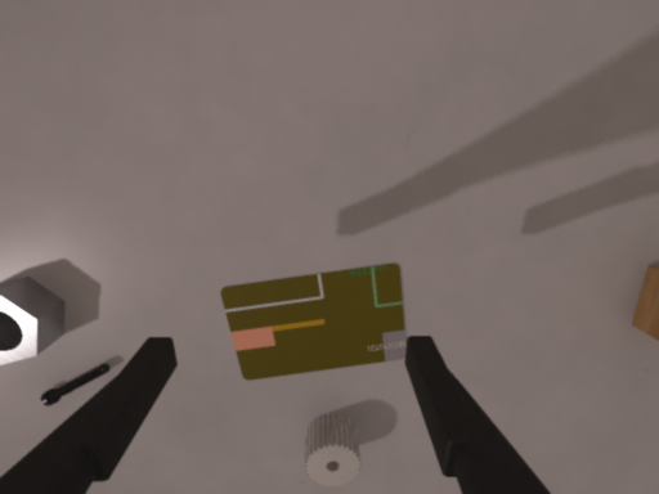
Prompt: If I'm looking through this camera, how far away is the nut at pixel (32, 317)? Reply in plain English.
Response: 141 millimeters or so.

Prompt: Could you estimate how far the bolt at pixel (72, 385) is from the camera? Reply in plain English.
Response: It's 165 millimeters away.

Prompt: Which is closest to the camera between the card at pixel (317, 322) and the point at (391, 135)? Reply in plain English.
Response: The point at (391, 135), it seems.

Prompt: Given 340 millimeters, is the point at (394, 242) nearer the camera than that? Return a boolean.
Response: True

Prompt: Please report the distance between the lens and the point at (537, 49). Reply in plain English.
Response: 131 millimeters from the camera.

Prompt: Looking at this photo, what's the depth of the point at (237, 425)? Reply in plain English.
Response: Roughly 184 millimeters.

Prompt: What distance is there between the point at (537, 49) and the card at pixel (317, 322)? Reply in plain English.
Response: 148 millimeters or so.

